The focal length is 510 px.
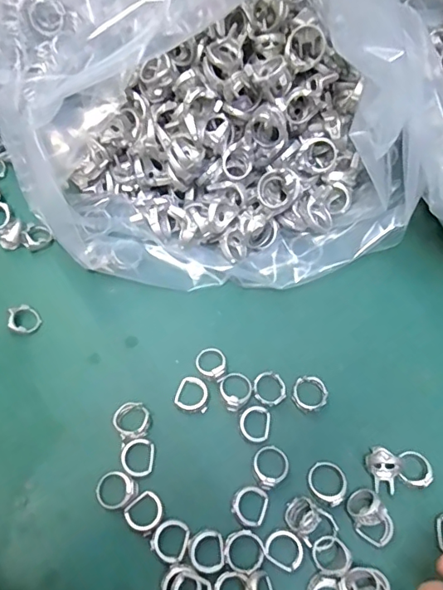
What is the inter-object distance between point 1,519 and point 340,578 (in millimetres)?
213

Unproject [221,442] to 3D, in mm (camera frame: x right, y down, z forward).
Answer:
(0, 100, 342)

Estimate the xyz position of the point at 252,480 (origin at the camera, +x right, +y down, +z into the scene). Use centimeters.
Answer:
(2.0, 12.1, 33.3)

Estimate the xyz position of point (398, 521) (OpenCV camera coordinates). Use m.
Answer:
(0.115, 0.147, 0.330)

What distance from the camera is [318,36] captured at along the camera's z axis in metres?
0.35

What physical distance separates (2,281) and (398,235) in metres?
0.29

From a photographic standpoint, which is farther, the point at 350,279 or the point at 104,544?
the point at 350,279

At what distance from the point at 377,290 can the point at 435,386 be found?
0.08 m

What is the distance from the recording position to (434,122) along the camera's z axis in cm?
31.1

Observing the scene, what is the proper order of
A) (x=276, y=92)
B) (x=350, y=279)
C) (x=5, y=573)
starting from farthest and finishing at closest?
(x=350, y=279) → (x=276, y=92) → (x=5, y=573)

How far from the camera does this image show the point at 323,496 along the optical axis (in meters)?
0.33

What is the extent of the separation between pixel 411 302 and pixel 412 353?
41 mm

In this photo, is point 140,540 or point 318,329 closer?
point 140,540

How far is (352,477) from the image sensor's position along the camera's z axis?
0.34m

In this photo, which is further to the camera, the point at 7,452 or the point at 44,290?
the point at 44,290

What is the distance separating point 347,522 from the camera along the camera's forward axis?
1.073 ft

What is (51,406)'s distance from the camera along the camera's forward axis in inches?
13.50

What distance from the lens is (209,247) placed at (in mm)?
374

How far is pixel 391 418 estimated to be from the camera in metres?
0.36

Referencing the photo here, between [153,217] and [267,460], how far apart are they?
0.600 ft

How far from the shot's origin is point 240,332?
0.37 metres

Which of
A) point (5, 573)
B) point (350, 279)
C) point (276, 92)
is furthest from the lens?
point (350, 279)

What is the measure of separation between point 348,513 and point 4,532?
21.8 centimetres
